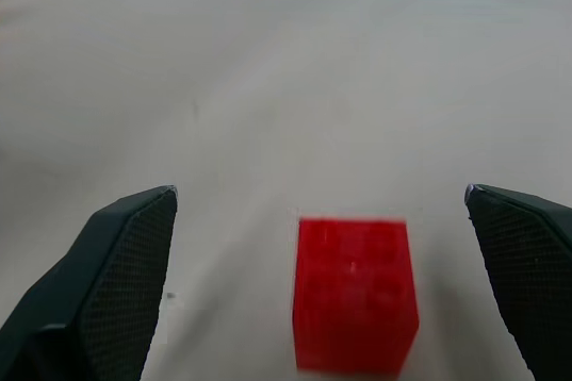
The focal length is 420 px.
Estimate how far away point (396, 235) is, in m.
0.112
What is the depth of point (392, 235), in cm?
11.2
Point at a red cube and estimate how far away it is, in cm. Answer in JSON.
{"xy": [356, 316], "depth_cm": 9.9}
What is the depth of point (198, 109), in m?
0.213
